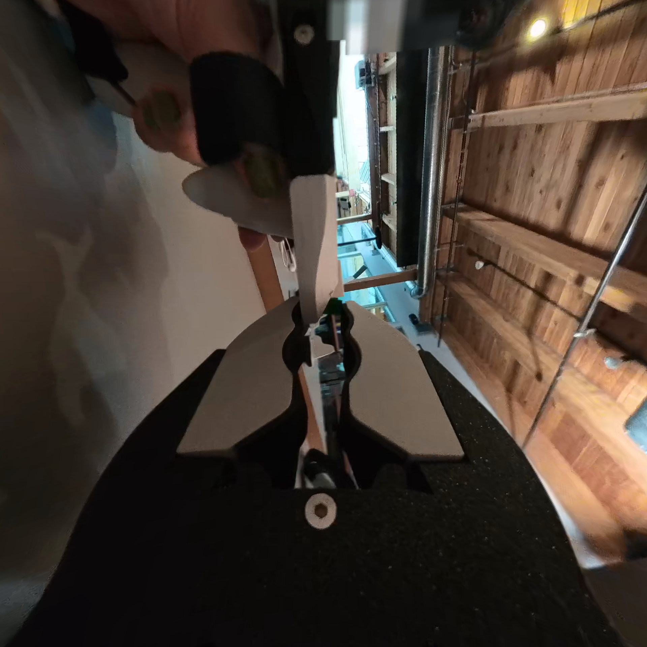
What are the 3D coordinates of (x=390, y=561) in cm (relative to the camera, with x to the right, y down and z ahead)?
(1.1, 3.8, 4.3)

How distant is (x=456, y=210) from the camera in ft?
13.752

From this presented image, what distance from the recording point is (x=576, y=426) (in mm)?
3220

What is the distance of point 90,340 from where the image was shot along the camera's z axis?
0.099m

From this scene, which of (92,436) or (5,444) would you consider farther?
(92,436)

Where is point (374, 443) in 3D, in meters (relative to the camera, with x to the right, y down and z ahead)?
(0.013, 0.029, 0.066)

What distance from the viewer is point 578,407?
8.975 ft

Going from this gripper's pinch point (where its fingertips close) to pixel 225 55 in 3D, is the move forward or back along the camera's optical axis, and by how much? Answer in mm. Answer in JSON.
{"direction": "back", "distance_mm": 63}

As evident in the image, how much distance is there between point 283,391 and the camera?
0.078 meters

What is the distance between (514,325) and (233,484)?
15.369 ft

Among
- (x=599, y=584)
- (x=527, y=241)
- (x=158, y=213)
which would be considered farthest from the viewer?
(x=527, y=241)

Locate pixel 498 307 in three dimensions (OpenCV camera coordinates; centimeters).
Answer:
(273.6, -25.0, 423.4)

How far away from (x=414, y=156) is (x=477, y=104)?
101.2cm

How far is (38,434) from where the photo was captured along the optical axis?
3.04 inches

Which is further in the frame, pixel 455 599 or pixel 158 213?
pixel 158 213

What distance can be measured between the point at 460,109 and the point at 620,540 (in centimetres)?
555.6

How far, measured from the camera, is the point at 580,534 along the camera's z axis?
2957 millimetres

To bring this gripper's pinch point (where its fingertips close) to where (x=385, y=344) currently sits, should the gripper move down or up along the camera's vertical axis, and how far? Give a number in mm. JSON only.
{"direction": "down", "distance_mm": 17}

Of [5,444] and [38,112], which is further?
[38,112]

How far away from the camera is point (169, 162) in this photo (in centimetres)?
18.4

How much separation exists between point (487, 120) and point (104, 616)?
4.655 meters

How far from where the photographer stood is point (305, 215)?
0.094 metres

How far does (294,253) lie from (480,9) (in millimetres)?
421

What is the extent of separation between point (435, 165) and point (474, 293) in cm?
215.6

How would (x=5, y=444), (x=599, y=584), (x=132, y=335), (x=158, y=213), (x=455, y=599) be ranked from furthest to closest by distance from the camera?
(x=599, y=584)
(x=158, y=213)
(x=132, y=335)
(x=5, y=444)
(x=455, y=599)

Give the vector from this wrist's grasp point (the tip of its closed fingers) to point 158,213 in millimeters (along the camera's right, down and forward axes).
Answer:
(-97, -55, 17)

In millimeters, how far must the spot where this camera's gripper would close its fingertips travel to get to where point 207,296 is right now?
108
